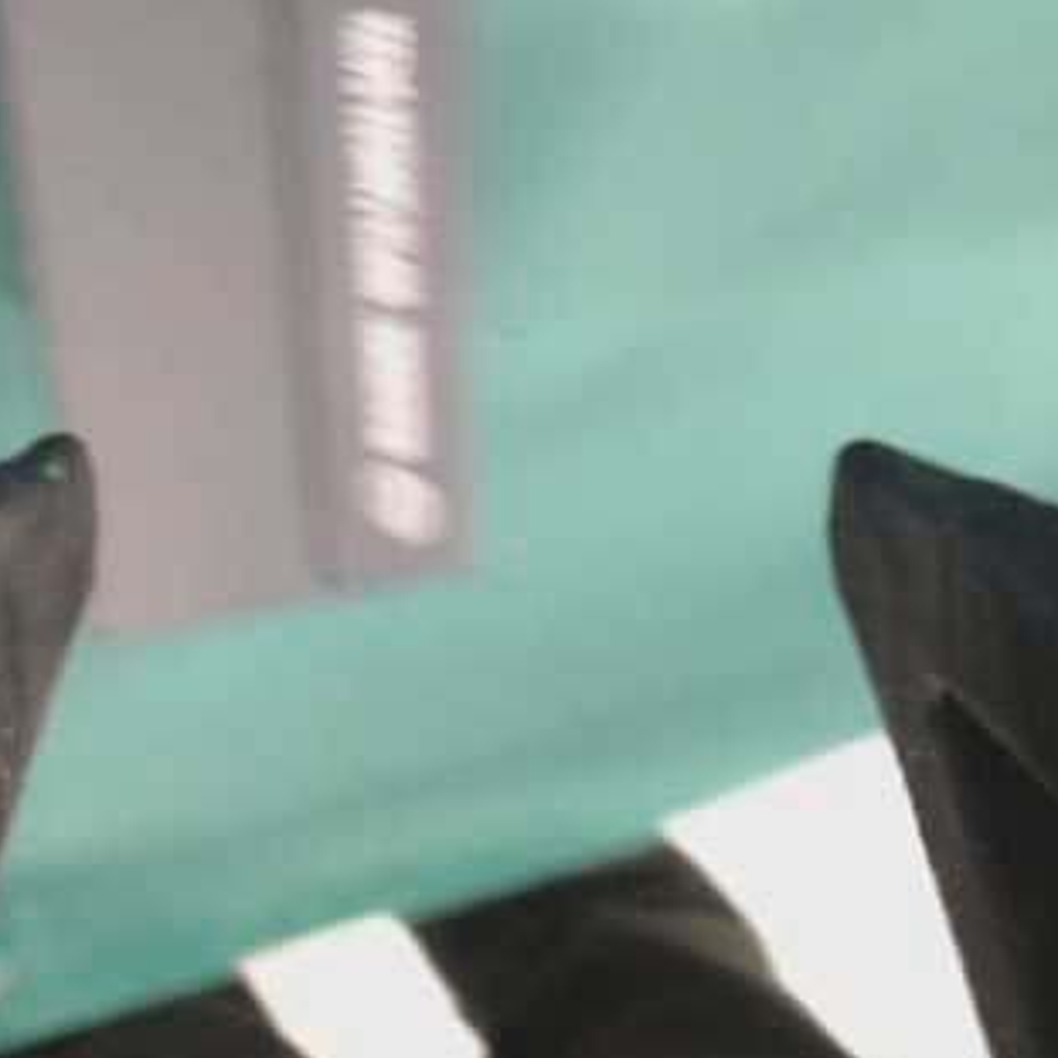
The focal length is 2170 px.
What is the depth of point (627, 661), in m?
0.419
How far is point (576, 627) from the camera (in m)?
0.410
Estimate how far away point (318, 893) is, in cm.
42.2
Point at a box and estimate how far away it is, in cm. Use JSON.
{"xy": [236, 124], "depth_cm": 24.8}
